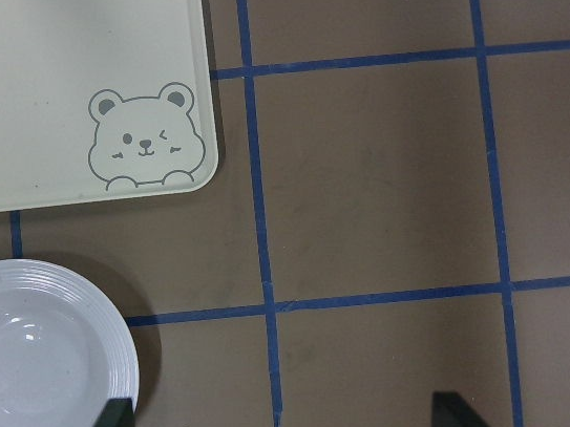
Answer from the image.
Operator: Straight-line distance, gripper fingertips to the round plate at [21, 350]?
Robot: 39.7 cm
Operator: I need the offset from my fingertips to the tray at [60, 90] along my own left/right, up/down and forward/back axes.
Robot: 19.5 cm to the left; 15.9 cm up; 34.5 cm forward
